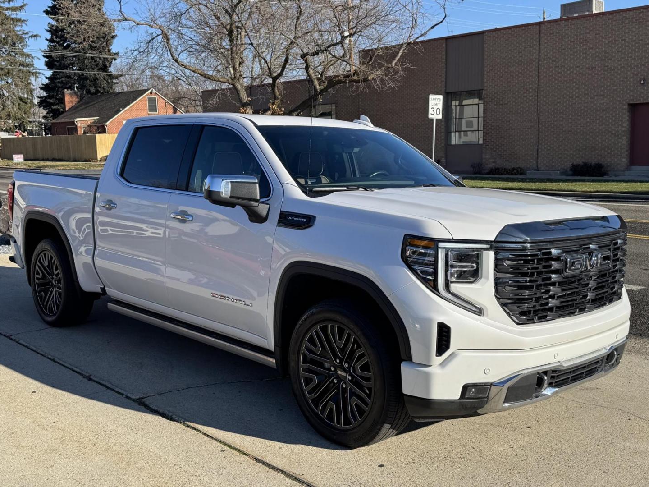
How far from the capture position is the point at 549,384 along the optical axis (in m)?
3.79

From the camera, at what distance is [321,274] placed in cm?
400

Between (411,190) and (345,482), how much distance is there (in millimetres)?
1931

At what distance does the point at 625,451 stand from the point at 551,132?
2817cm

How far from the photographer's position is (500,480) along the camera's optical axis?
11.9 feet

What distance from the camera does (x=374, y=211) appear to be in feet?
12.7

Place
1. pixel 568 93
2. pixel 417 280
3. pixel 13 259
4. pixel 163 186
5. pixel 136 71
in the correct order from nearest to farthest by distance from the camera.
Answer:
pixel 417 280, pixel 163 186, pixel 13 259, pixel 568 93, pixel 136 71

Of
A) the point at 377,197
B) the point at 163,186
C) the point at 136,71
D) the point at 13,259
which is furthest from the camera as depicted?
the point at 136,71

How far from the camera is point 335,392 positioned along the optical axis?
4.07 meters

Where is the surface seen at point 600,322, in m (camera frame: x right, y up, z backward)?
(1.57, -0.45, -4.04)

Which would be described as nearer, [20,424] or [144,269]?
[20,424]

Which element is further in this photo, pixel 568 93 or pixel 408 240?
pixel 568 93

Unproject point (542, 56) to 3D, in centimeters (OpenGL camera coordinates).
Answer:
(931, 798, -3010)

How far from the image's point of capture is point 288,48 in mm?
32692

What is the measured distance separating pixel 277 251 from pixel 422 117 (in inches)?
1271

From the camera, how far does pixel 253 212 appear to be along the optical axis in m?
4.38

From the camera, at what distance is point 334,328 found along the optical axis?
3.99 m

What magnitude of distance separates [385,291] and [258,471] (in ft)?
3.83

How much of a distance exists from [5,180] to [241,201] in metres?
31.0

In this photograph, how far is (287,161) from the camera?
4.66 meters

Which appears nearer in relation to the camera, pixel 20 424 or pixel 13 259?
pixel 20 424

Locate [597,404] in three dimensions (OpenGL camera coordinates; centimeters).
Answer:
(180, -106, -466)

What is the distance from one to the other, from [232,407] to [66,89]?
7495cm
